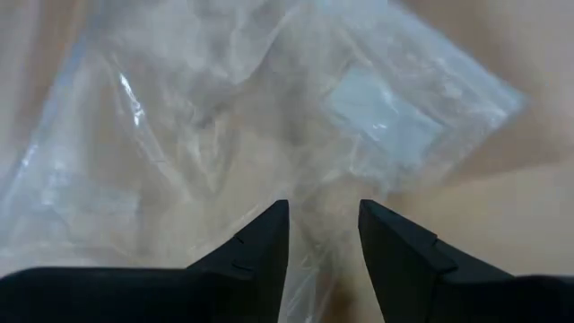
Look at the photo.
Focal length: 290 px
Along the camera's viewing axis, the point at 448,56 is 13.3 cm out.
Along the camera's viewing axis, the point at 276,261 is 7.9 cm out.
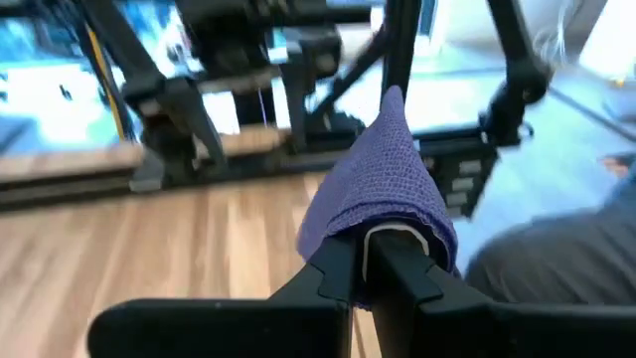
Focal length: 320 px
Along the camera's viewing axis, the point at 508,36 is 52.7 cm out.
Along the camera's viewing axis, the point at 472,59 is 267.6 cm out.
